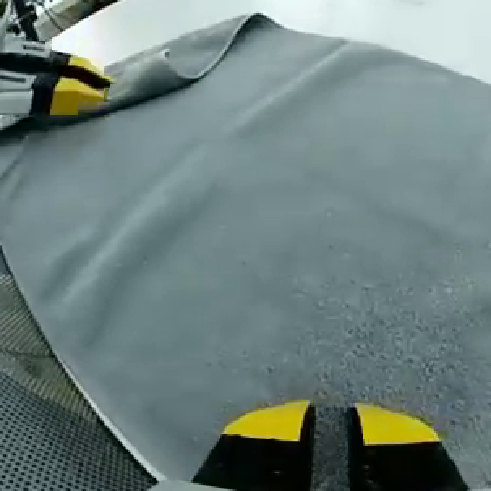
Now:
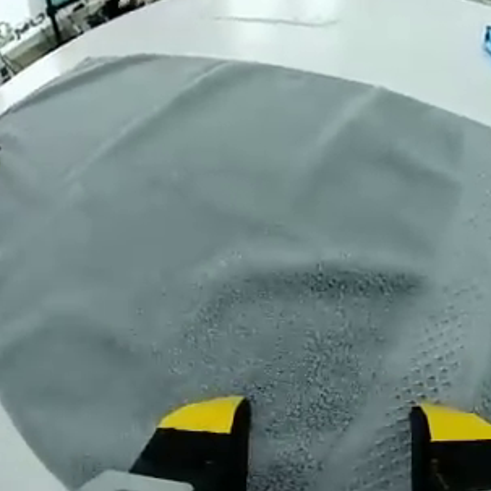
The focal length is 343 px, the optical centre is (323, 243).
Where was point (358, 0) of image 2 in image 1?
out of view
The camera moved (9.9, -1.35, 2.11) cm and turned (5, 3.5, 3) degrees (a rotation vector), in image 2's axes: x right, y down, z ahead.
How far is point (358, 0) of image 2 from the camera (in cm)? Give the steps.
Same point in image 1: out of view, so can't triangulate
Depth ≈ 55.5 cm
